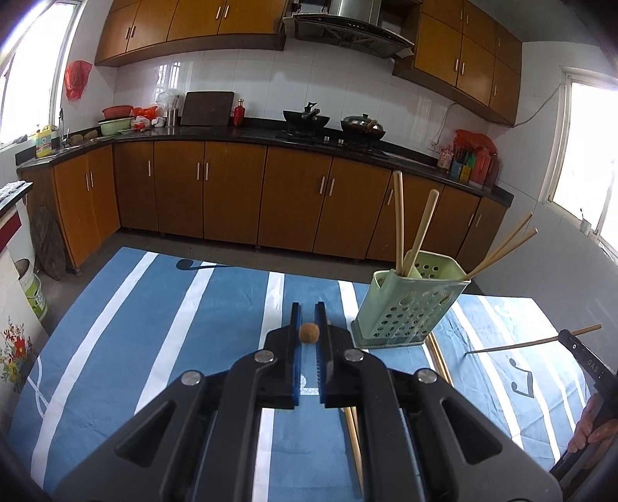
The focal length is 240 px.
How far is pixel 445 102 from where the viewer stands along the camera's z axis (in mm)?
1494

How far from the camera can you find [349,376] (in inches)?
2.65

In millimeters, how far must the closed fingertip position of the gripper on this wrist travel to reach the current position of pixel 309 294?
274

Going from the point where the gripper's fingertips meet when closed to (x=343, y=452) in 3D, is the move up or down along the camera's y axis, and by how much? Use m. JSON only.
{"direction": "down", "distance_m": 0.181}

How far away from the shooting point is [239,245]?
63.57 inches

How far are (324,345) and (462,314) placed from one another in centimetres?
48.2

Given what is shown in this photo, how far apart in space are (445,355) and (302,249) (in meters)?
1.302

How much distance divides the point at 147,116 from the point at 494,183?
3.008 m

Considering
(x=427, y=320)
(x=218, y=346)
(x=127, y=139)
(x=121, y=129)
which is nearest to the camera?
(x=218, y=346)

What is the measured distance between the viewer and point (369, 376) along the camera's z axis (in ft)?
0.205

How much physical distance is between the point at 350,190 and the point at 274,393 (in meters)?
1.391

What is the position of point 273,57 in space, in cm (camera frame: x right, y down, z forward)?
(-26.5, -147.1, 133.2)

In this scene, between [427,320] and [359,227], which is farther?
[359,227]

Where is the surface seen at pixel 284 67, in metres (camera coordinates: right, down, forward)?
(-0.179, -1.390, 1.385)

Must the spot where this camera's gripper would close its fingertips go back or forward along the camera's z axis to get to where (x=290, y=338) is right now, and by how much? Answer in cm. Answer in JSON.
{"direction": "back", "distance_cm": 4.6}

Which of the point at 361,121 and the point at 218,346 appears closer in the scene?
the point at 218,346

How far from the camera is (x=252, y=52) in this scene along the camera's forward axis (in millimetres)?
1297

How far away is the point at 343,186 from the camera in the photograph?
53.22 inches

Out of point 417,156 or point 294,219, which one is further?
point 417,156

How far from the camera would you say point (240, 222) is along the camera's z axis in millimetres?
1455

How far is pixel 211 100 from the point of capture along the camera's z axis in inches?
56.40

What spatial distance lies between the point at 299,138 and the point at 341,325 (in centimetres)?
128.7

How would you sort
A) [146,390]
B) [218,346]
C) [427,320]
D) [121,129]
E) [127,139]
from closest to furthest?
[146,390], [218,346], [427,320], [127,139], [121,129]

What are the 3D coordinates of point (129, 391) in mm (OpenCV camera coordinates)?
(-209, 163, 180)

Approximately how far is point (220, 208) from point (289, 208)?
43.2 cm

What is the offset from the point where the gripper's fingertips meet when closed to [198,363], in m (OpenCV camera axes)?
(-0.135, 0.104, 0.117)

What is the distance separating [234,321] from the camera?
0.320m
